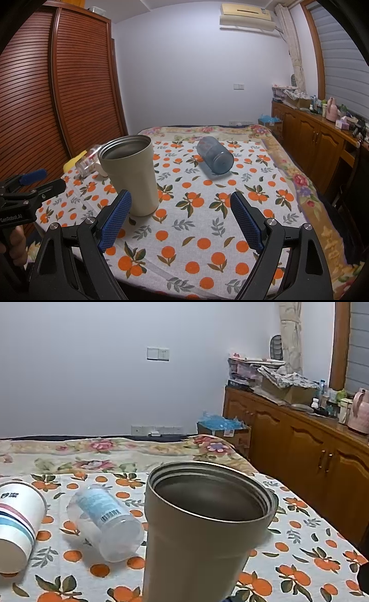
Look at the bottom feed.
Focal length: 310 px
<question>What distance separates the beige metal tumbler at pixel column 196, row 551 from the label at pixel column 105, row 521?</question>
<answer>15 centimeters</answer>
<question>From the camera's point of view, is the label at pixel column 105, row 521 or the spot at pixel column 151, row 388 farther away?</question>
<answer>The spot at pixel column 151, row 388</answer>
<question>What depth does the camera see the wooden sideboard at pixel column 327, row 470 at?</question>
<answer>159 centimeters</answer>
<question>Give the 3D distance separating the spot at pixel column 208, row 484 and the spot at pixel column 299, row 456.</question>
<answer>168 centimeters</answer>
